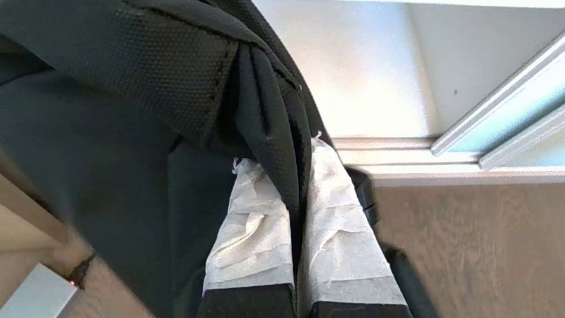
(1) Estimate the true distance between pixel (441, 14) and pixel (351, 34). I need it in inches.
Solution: That's roughly 9 inches.
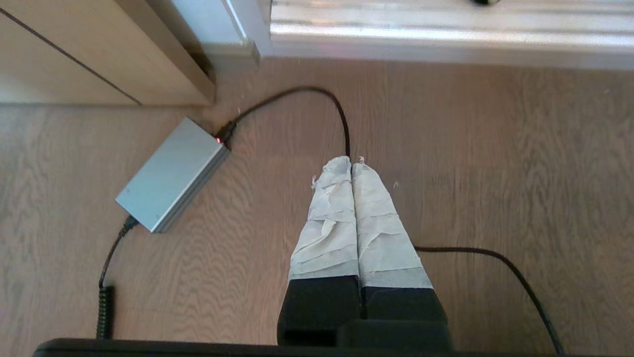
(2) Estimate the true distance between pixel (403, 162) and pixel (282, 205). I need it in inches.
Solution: That's roughly 10 inches.
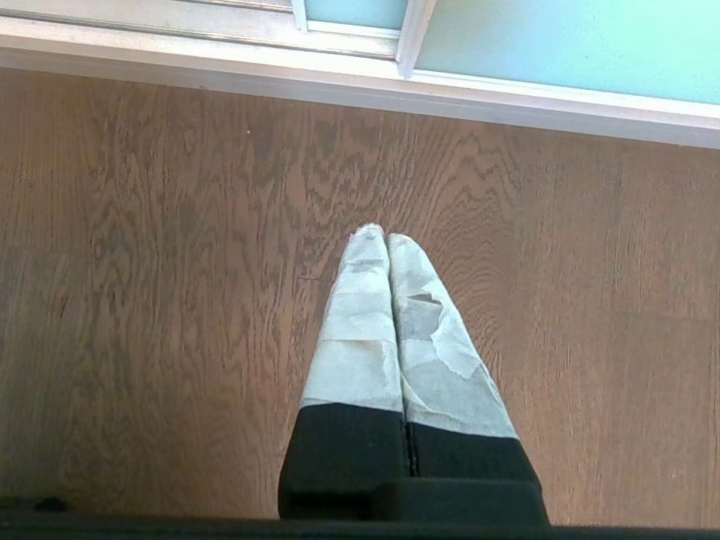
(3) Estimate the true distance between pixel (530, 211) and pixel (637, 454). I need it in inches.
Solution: That's roughly 13 inches.
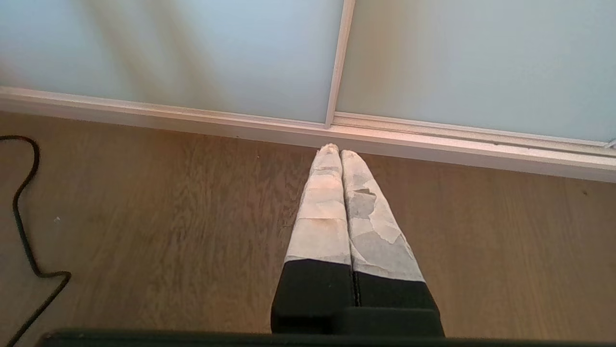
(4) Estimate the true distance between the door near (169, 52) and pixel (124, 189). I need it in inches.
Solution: That's roughly 14 inches.
